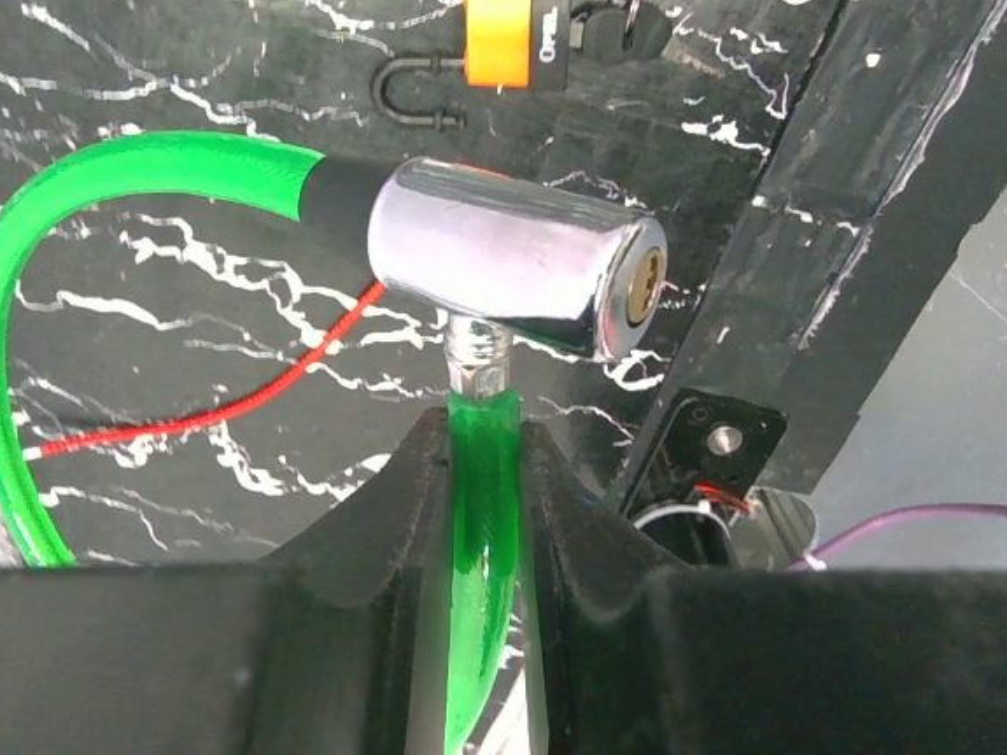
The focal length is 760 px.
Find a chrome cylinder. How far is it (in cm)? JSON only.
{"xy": [529, 256], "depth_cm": 10.0}
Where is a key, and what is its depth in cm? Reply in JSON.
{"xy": [612, 46], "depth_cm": 32.4}
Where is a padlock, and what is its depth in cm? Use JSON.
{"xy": [519, 2], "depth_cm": 29.7}
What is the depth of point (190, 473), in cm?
43.7
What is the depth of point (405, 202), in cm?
10.6
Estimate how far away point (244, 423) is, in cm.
42.0
